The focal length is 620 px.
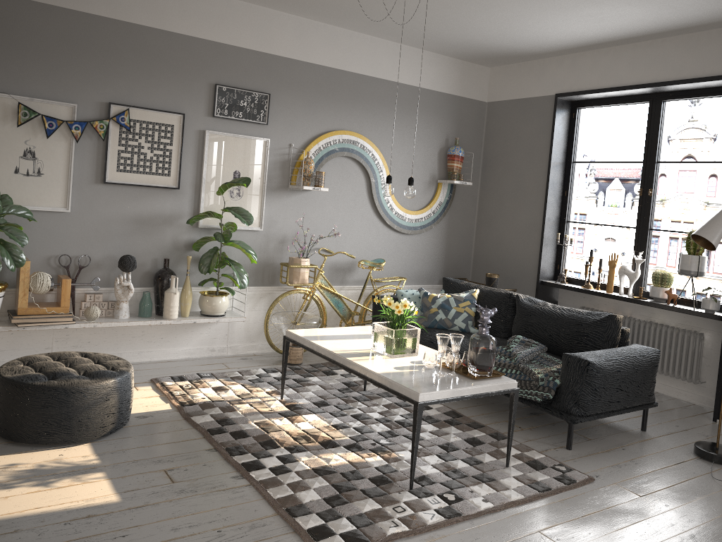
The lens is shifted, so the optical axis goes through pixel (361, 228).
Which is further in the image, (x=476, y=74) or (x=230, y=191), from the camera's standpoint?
(x=476, y=74)

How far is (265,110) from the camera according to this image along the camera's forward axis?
5386 millimetres

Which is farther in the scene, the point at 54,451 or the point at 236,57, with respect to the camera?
the point at 236,57

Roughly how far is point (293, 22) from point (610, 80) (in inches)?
113

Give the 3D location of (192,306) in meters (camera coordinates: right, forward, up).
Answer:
(-1.40, 5.20, -0.65)

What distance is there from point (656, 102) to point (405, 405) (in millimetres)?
3435

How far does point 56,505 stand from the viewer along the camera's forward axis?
2.71 metres

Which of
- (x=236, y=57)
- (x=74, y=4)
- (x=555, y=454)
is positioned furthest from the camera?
(x=236, y=57)

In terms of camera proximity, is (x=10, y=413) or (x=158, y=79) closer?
(x=10, y=413)

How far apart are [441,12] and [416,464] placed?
347cm

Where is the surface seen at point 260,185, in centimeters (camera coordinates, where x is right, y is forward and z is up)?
(-87, 542, 37)

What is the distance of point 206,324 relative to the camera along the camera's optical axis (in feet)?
17.3

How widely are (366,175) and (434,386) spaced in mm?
3145

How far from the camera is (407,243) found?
6.42m

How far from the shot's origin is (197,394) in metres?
4.25

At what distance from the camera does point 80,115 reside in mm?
4590

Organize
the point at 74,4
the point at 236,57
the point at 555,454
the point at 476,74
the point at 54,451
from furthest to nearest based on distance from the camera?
the point at 476,74
the point at 236,57
the point at 74,4
the point at 555,454
the point at 54,451

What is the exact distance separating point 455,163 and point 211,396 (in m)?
3.51

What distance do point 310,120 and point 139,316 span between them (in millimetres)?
2247

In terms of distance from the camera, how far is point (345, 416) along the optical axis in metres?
4.09

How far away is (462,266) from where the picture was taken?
6881 mm

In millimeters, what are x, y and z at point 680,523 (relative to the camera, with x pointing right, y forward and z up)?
(1563, 3049, -1441)

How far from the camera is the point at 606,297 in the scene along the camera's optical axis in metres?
5.55
